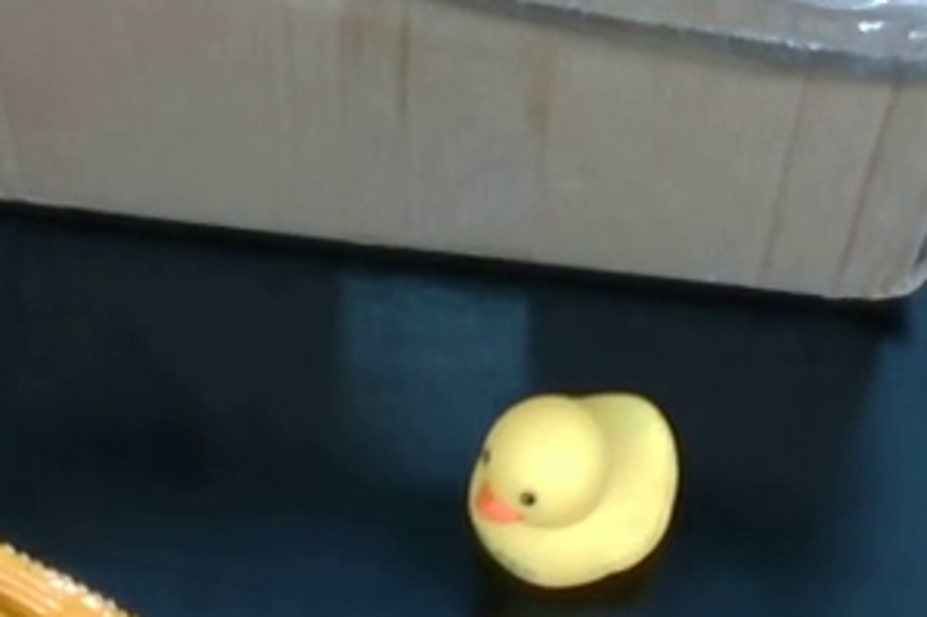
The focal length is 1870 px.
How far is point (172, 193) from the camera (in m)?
0.49
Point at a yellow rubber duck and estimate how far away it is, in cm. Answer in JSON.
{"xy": [578, 472], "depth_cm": 41.7}
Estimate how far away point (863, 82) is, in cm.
42.4
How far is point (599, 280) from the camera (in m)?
0.50
